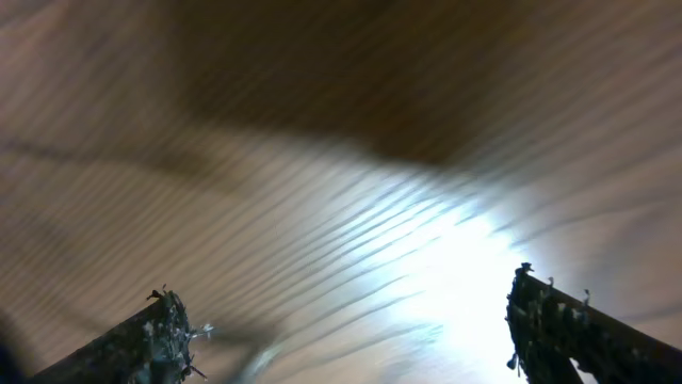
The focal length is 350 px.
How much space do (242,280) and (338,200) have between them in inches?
2.24

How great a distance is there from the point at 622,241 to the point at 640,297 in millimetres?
27

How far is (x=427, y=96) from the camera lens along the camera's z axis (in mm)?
117

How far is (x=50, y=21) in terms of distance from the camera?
0.393 feet

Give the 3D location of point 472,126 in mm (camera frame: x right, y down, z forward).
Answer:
(46, -22, 119)

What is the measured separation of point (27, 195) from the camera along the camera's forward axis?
5.71 inches

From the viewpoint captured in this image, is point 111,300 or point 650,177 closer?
point 650,177

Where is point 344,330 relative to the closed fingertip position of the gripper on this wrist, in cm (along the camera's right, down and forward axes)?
(0.3, 2.7, 5.9)

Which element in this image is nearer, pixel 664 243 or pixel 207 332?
pixel 664 243

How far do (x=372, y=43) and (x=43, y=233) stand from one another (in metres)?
0.161

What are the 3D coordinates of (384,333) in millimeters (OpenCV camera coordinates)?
(20, 63, 152)

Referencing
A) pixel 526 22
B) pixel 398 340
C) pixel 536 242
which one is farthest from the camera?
pixel 398 340

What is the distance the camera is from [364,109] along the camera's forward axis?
0.120m

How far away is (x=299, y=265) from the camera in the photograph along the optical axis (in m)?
0.144

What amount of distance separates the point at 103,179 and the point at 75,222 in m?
0.027

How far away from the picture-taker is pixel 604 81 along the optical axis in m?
0.110

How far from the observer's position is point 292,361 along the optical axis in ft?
0.533

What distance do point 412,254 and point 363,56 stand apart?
77 millimetres

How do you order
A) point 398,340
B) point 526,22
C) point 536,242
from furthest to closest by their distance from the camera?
point 398,340 > point 536,242 > point 526,22

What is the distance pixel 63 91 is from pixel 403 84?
12.5 cm

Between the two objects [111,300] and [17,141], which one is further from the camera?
[111,300]

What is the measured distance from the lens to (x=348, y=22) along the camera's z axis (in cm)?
11.2

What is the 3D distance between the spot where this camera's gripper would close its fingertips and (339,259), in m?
0.047

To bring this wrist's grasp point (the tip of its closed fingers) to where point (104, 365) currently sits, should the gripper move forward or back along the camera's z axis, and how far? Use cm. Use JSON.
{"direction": "back", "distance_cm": 3.0}

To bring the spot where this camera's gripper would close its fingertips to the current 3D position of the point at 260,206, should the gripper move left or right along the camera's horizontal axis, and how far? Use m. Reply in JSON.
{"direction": "left", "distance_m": 0.030}

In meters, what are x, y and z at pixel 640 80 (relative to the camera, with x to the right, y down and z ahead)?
(0.097, -0.035, 0.109)

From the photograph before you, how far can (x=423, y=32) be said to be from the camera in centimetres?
11.1
